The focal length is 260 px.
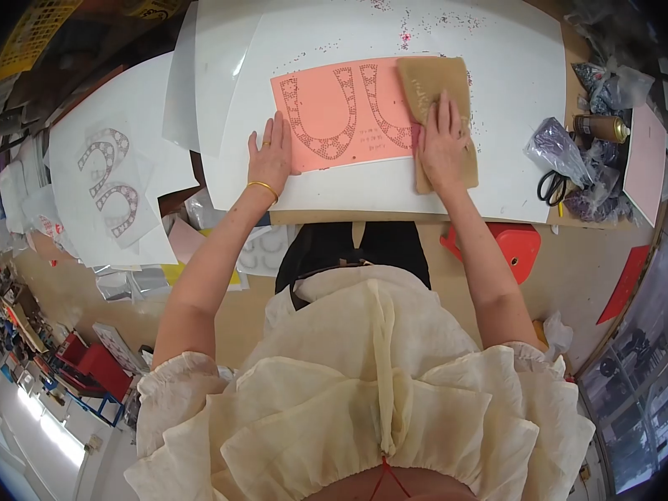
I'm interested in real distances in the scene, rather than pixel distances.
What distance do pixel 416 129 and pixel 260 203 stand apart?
322mm

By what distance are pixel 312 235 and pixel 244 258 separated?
933mm

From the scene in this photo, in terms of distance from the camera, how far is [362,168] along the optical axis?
19.58 inches

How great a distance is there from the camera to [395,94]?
0.416m

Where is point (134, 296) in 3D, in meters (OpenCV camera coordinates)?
(-1.689, 0.382, 1.654)

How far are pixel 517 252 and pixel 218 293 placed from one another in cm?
110.5

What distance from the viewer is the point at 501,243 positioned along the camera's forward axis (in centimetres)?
89.4

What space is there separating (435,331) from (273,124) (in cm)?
44.8

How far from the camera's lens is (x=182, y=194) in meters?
0.698

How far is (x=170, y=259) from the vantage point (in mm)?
650

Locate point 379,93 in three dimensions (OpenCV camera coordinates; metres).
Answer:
(0.087, -0.301, 0.419)

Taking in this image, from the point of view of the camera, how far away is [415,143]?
449 mm

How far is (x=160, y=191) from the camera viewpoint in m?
0.554

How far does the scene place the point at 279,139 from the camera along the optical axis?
1.439 ft

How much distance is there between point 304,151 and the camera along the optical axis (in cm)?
48.7

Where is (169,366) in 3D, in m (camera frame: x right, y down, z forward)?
(-0.178, 0.124, 0.213)

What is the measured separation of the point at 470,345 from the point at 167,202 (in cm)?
84.0
